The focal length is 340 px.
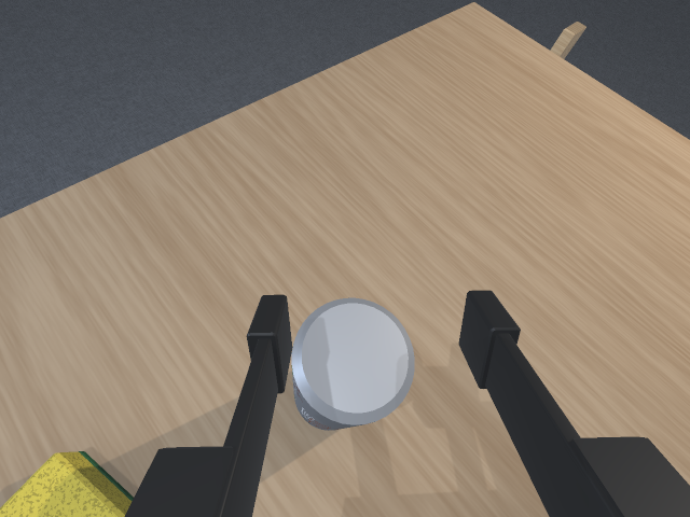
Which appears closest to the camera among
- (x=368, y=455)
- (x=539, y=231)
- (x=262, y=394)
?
(x=262, y=394)

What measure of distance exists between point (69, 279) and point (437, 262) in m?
0.31

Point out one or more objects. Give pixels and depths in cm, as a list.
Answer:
- can (350, 364): 14.1 cm

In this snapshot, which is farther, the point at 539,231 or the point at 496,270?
the point at 539,231

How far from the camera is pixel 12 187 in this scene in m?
1.27

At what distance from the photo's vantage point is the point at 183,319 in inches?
10.76

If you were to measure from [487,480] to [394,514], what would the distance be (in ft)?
0.24

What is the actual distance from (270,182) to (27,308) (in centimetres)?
21.8

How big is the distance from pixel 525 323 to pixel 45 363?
381 millimetres

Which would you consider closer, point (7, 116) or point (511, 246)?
point (511, 246)

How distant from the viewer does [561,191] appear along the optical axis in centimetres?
38.9

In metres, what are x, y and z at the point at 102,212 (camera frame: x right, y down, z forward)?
(-0.216, -0.041, 0.307)

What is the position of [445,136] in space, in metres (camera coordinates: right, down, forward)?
(0.119, -0.145, 0.407)

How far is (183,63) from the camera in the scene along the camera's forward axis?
5.573 ft

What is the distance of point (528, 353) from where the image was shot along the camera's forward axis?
0.968 feet

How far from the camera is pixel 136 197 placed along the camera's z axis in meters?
0.32

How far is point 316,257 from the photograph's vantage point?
0.31m

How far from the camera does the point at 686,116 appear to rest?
201.1 cm
